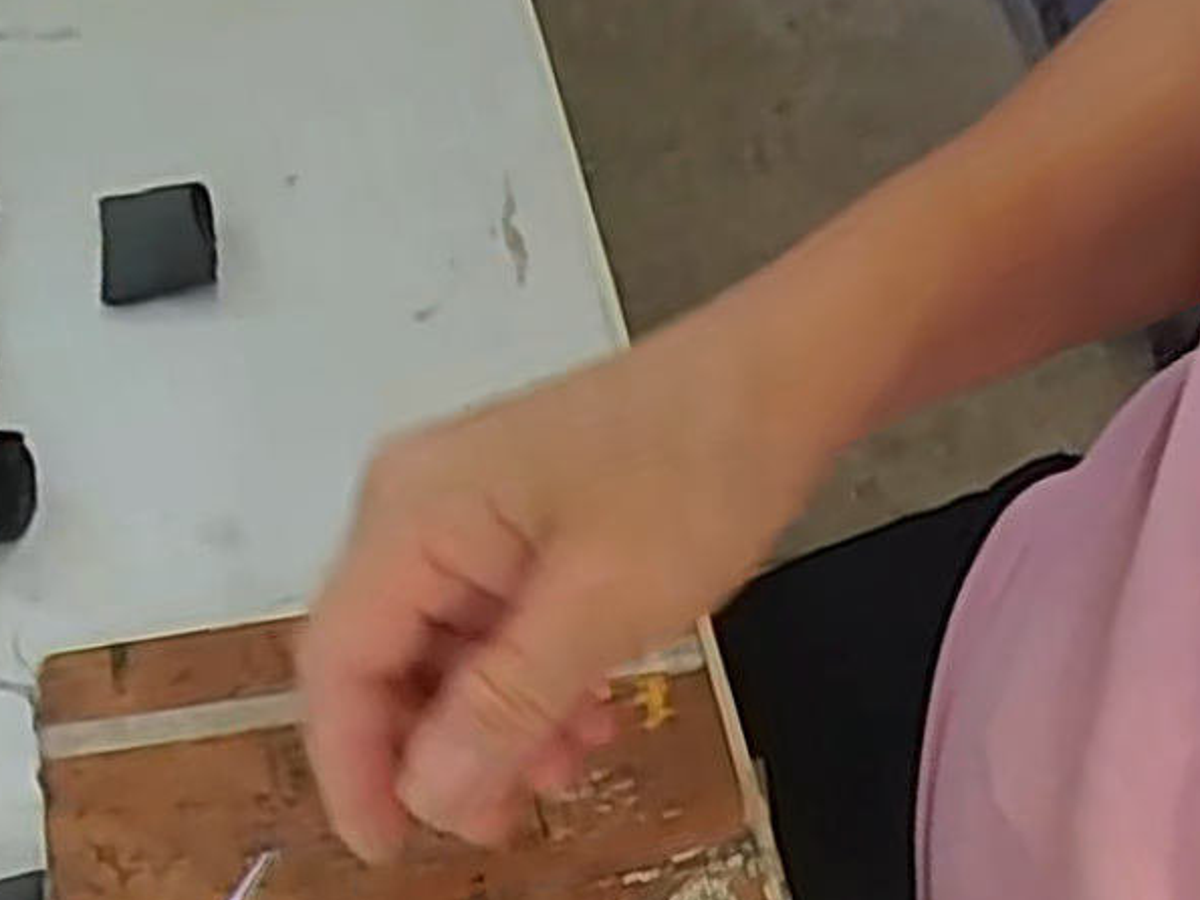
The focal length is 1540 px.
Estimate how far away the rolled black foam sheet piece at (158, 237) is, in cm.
47.8
